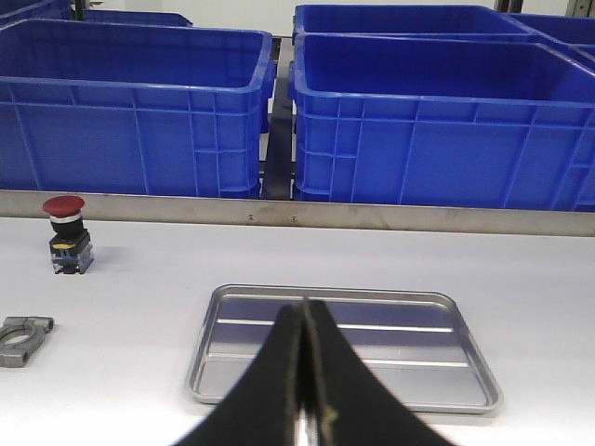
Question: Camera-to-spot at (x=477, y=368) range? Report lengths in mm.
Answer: 377

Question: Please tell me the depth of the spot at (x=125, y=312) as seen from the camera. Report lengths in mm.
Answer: 432

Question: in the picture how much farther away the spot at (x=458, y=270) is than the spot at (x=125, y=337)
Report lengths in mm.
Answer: 122

